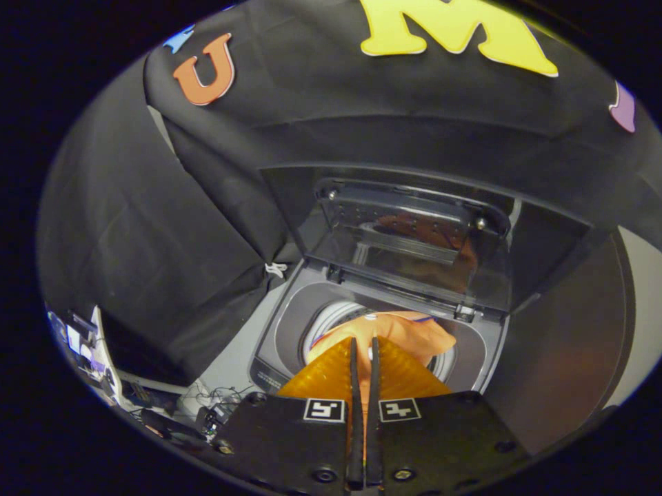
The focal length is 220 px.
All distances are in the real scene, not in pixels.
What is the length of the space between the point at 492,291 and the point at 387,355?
19.3cm

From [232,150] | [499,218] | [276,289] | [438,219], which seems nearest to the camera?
[499,218]

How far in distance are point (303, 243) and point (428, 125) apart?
37.2 centimetres

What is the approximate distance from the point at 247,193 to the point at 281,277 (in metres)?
0.595

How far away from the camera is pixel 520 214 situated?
130mm

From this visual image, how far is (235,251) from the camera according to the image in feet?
3.554

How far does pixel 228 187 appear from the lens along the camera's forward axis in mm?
861

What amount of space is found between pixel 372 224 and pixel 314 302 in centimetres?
23.6

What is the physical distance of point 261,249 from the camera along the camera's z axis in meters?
1.171

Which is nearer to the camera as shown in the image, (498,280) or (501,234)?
(501,234)

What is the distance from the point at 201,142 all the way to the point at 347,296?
0.828 metres

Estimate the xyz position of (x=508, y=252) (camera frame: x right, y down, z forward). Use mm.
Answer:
(169, 4, 163)

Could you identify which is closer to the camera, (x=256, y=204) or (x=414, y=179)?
(x=414, y=179)

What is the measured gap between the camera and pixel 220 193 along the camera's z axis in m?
0.866

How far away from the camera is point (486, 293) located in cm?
22.2

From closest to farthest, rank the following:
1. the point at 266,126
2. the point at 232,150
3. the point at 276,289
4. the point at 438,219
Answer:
1. the point at 438,219
2. the point at 266,126
3. the point at 232,150
4. the point at 276,289

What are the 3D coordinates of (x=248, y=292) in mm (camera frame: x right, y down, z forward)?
(-512, 304, 1269)

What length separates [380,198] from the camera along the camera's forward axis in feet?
0.648

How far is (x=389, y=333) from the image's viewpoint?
13.9cm

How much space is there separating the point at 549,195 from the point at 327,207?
1.765 feet

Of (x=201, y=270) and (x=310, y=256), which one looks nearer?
(x=310, y=256)

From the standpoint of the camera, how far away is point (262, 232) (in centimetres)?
110.1

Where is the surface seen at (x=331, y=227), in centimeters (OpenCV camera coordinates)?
(0.0, -2.9, 27.7)
